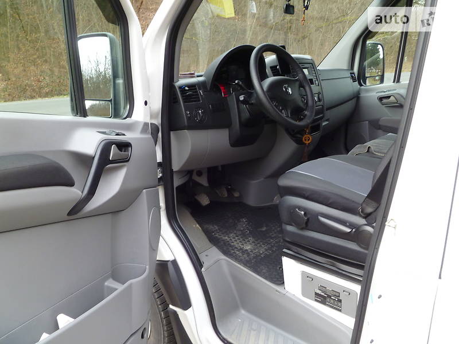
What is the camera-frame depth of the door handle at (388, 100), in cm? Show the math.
Opposite edges: (379, 100), (397, 99)
Real size across the line of sight: about 12.3 cm
Size in the image = sqrt((397 - 379)^2 + (100 - 99)^2) = 18 px
Focal length: about 370 px
Depth = focal length * real size / size in the image = 370 * 12.3 / 18 = 252.8 cm
